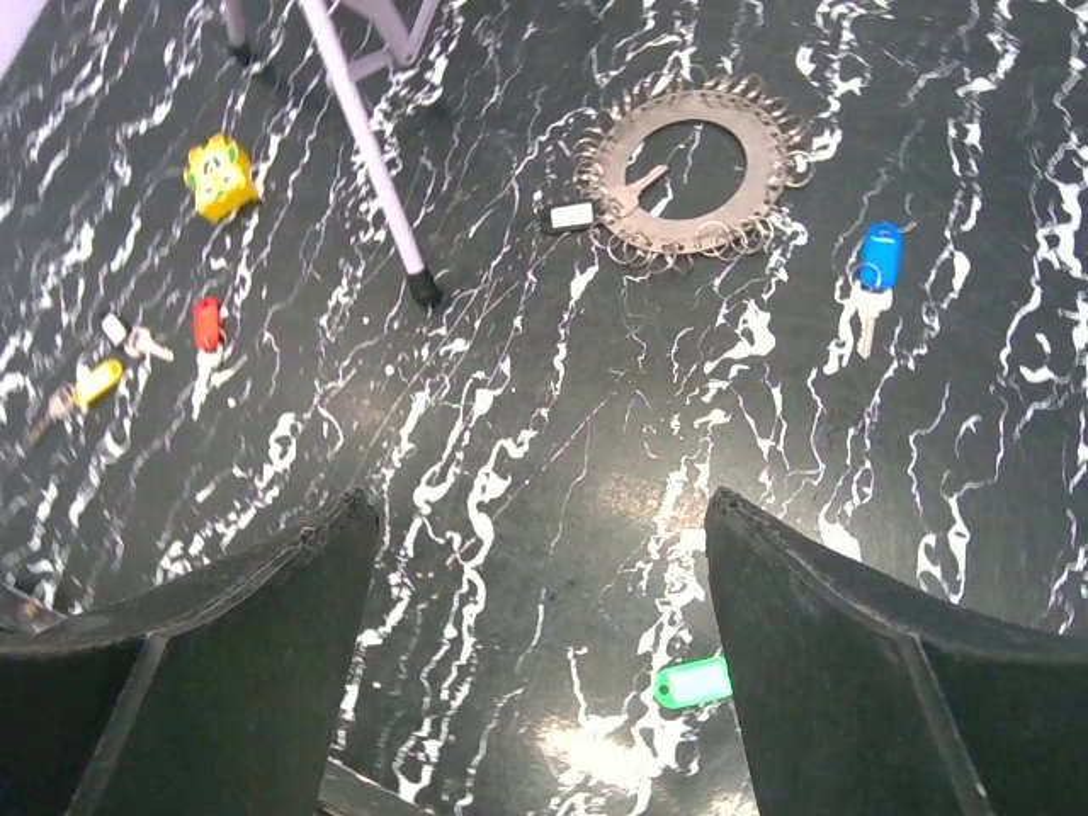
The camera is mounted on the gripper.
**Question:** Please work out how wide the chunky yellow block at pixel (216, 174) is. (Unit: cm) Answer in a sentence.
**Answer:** The physical width of the chunky yellow block at pixel (216, 174) comes out to 5.4 cm.

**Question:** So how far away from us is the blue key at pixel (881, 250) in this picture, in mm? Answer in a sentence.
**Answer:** The range from the camera to the blue key at pixel (881, 250) is 429 mm.

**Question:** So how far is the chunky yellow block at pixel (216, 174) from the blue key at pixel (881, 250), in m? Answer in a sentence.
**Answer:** The straight-line distance between the chunky yellow block at pixel (216, 174) and the blue key at pixel (881, 250) is 0.534 m.

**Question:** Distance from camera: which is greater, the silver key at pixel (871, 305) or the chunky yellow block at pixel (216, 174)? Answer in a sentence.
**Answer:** In terms of distance to the camera, between the silver key at pixel (871, 305) and the chunky yellow block at pixel (216, 174) the larger belongs to the chunky yellow block.

